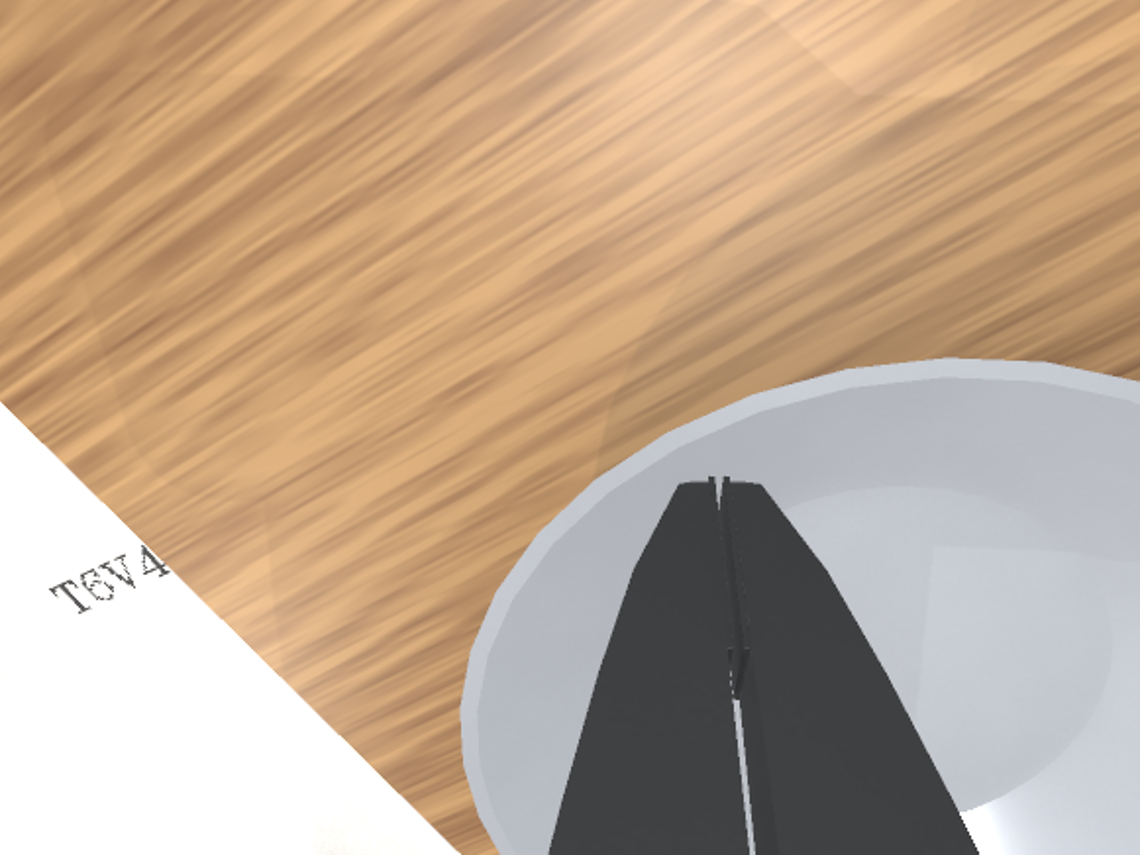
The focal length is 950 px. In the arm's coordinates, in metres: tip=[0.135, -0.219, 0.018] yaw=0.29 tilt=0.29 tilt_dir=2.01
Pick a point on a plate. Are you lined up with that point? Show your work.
Plate: pixel (964, 577)
Going straight down, the gripper lands at: (709, 444)
Error right in the picture ≈ 0.049 m
Error up in the picture ≈ -0.038 m
Picture right, in the arm's axes = (cos(yaw), sin(yaw)) = (cos(0.29), sin(0.29)) = (0.958, 0.286)
Picture up, in the arm's axes = (-sin(yaw), cos(yaw)) = (-0.286, 0.958)
Move = error right · picture right + error up · picture up = 0.049 · (0.958, 0.286) + (-0.038) · (-0.286, 0.958) = (0.058, -0.022) m
New position = tip + move = (0.135, -0.219) + (0.058, -0.022) = (0.193, -0.241) m
Distance to move = √(0.058² + (-0.022)²) = 0.062 m
Lined up (within 0.02 m)? 0.062 ≥ 0.02, so no
